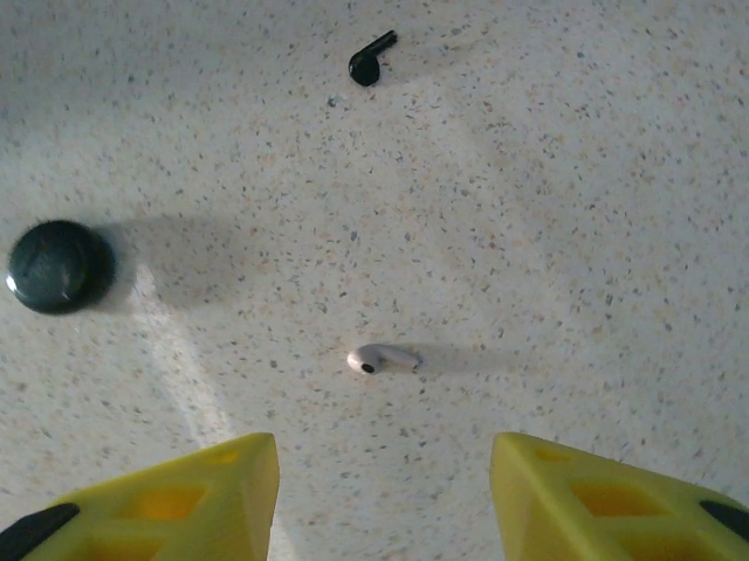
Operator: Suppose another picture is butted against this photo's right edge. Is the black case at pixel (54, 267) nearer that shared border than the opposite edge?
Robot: no
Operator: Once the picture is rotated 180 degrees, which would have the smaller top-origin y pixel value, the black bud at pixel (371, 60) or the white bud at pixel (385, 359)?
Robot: the white bud
